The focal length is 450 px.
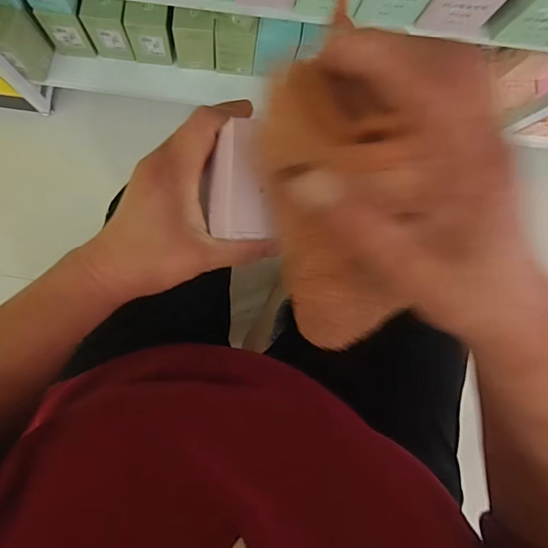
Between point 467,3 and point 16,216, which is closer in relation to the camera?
point 467,3

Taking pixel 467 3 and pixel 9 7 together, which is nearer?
pixel 467 3

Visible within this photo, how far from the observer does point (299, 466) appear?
0.262 metres

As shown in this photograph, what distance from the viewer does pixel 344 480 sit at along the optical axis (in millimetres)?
264

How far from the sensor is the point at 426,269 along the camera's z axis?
0.612 feet

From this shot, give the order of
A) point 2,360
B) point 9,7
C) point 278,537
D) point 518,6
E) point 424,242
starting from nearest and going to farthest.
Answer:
point 424,242 → point 278,537 → point 2,360 → point 518,6 → point 9,7

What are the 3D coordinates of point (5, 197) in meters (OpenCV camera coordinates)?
(-0.676, -0.193, 1.016)

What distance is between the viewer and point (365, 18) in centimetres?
45.0

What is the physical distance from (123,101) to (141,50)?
268 millimetres

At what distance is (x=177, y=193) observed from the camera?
0.785 feet

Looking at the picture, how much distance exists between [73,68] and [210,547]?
803 millimetres

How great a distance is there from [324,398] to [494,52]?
1.785ft

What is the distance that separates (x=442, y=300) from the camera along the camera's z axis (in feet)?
0.644

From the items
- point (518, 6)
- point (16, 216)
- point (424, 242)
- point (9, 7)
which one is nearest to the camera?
point (424, 242)

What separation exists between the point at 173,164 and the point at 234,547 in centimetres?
18.4

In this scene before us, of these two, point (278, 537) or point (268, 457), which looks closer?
point (278, 537)

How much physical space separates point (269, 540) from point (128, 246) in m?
0.158

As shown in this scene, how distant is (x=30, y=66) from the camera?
0.641 metres

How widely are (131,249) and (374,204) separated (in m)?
0.142

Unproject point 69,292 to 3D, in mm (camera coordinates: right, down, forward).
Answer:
(-120, 10, 248)

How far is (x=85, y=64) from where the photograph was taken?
75.3 cm

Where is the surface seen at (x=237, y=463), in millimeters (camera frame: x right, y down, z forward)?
(-22, 97, 251)

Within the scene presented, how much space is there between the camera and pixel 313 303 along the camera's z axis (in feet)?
0.719
